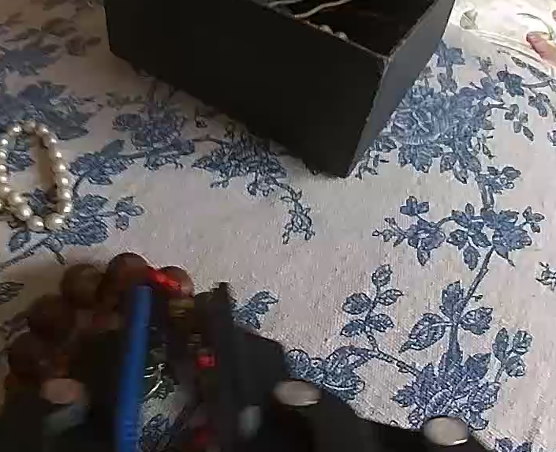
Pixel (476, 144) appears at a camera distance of 8.2 inches.
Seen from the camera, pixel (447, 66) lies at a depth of 9.5 inches.
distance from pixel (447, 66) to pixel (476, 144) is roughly 2.3 inches
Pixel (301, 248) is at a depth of 6.4 inches.
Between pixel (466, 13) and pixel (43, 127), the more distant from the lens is pixel (466, 13).
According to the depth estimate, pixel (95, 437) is 2.8 inches from the camera.
